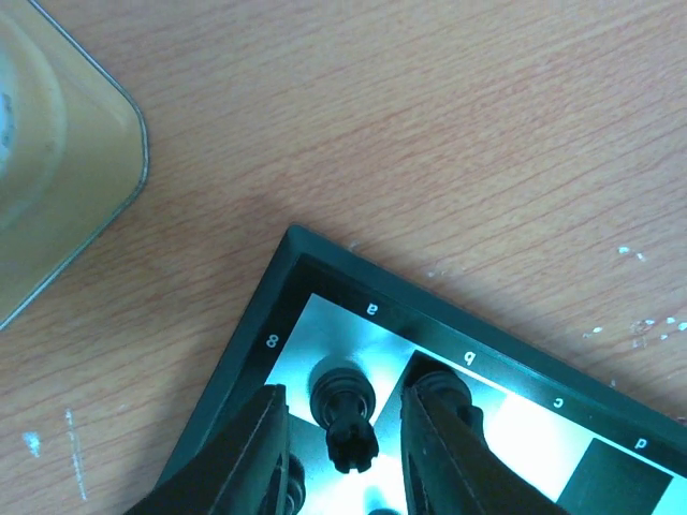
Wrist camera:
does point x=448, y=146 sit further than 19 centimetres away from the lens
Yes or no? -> No
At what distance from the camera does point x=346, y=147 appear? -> 12.5 centimetres
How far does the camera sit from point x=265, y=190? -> 12.4 centimetres
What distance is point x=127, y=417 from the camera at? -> 12.7 centimetres
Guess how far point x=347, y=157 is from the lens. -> 12.5 centimetres
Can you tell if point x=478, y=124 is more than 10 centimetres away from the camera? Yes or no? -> Yes
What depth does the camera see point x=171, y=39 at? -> 11.7 centimetres
